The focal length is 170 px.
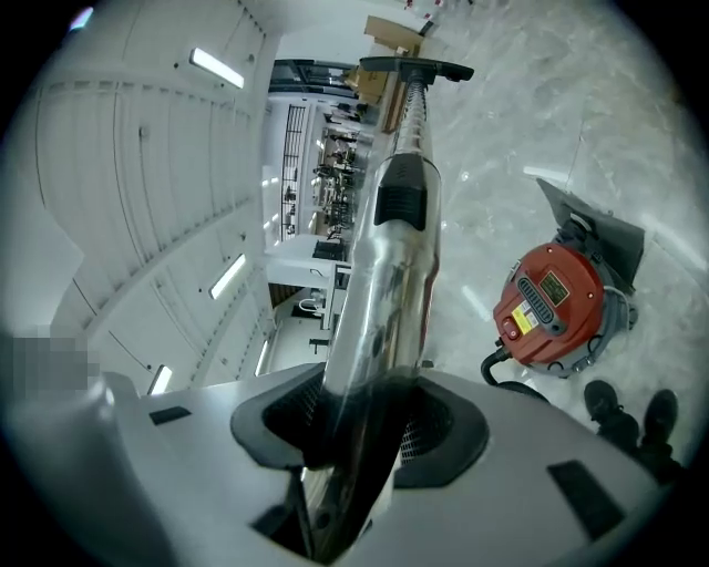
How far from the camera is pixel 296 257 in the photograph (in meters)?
4.51

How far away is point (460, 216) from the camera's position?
1019mm

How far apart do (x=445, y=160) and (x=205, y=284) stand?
11.997 feet

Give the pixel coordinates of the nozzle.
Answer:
(417,68)

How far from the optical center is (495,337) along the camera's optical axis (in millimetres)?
681

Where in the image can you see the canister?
(554, 299)

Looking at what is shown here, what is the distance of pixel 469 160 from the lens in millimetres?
888

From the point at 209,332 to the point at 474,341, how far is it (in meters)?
3.80

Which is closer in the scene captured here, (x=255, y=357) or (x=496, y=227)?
(x=496, y=227)

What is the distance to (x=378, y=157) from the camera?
303.3 centimetres

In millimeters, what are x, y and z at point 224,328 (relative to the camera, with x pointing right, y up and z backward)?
(-2607, -881, -2782)

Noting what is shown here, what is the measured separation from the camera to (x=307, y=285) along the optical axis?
530.2cm

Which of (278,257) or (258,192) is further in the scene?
(278,257)

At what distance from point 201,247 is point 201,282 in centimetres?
57.3

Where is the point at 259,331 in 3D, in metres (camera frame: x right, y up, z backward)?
(-3.058, -1.522, -4.835)

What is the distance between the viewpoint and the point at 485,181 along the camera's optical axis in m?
0.77

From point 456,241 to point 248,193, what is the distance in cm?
406.9

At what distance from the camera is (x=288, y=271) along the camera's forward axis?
4.81 metres

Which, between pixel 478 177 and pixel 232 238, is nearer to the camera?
pixel 478 177
